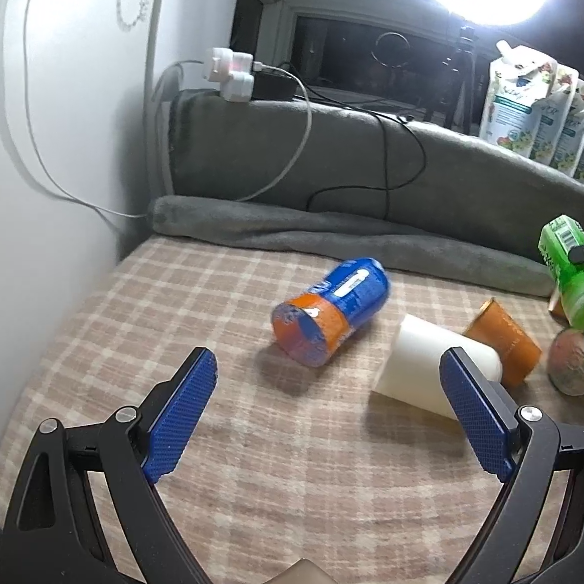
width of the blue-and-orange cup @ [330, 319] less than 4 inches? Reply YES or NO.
YES

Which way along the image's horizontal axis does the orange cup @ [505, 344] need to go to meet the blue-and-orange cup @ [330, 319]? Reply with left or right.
left

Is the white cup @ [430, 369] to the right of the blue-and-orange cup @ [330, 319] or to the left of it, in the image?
right

